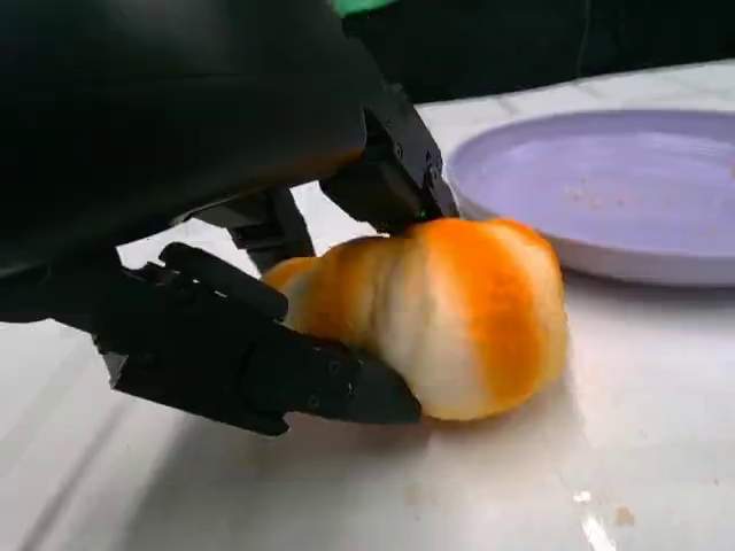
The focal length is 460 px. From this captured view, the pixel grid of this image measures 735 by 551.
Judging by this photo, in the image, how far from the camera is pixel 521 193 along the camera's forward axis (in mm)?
252

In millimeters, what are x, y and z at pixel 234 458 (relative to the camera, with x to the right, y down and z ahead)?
(-43, 56, 139)

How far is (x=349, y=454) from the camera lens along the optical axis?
13.6 cm

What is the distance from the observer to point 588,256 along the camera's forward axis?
6.55 inches

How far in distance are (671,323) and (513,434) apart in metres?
0.082

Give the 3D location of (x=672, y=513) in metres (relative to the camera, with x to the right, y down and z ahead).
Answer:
(0.074, 0.059, 0.111)

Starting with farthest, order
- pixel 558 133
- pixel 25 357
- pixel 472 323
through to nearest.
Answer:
1. pixel 558 133
2. pixel 25 357
3. pixel 472 323

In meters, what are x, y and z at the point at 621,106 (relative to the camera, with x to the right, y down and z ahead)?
(0.222, -0.154, 0.401)

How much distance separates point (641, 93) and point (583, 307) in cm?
35.5

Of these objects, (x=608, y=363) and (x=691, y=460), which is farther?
(x=608, y=363)

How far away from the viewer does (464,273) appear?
0.364 ft

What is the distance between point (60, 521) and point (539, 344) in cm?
14.1

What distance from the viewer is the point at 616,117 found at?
0.938ft

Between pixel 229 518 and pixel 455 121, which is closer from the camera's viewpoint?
pixel 229 518

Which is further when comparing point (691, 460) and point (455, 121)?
point (455, 121)

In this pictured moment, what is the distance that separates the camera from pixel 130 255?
0.273 m

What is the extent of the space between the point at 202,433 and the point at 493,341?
10.1 cm

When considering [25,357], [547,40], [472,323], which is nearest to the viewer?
[472,323]

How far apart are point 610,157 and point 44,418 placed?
310 millimetres

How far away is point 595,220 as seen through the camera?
0.733ft

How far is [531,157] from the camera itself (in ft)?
0.920

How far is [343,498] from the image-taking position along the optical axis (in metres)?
0.124

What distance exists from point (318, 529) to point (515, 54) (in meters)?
0.754
